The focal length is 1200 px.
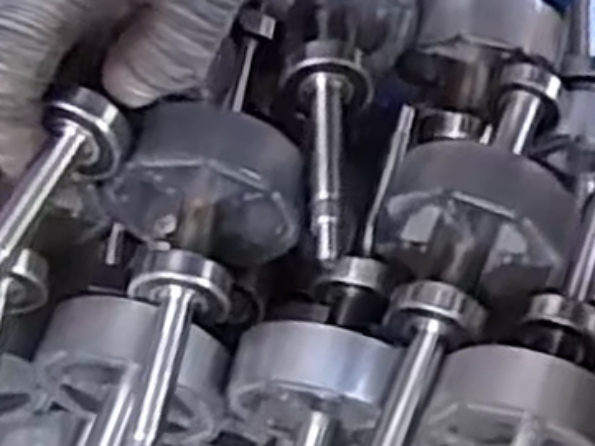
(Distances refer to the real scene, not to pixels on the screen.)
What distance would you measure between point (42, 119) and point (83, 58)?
0.03 m

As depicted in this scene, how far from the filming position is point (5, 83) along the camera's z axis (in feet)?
1.35

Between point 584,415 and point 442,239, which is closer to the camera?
point 584,415

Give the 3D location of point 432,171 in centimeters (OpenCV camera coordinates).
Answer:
(5.3, -2.0, 46.7)

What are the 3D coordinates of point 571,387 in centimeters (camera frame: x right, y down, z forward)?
(9.5, 5.7, 41.3)

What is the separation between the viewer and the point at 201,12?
41.8 centimetres

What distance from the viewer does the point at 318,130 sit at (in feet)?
1.58

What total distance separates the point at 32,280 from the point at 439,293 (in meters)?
0.16

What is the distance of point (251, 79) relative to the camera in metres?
0.51

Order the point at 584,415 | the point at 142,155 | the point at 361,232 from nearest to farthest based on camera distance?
the point at 584,415, the point at 142,155, the point at 361,232

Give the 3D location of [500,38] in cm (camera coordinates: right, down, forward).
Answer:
(8.8, -8.0, 52.5)

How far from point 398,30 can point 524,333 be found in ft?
0.48

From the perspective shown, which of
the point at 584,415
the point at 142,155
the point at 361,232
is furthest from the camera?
the point at 361,232

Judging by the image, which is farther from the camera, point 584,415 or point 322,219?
point 322,219

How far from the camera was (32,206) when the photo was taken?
0.42 meters

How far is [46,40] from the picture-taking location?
1.355ft

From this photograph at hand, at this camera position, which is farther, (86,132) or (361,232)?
(361,232)

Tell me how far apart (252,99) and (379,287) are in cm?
9.8

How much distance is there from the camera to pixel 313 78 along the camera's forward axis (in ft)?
1.62

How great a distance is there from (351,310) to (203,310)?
0.06 m

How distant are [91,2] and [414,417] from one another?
18.5 centimetres

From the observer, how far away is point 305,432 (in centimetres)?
46.4

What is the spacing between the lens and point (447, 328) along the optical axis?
0.45 metres
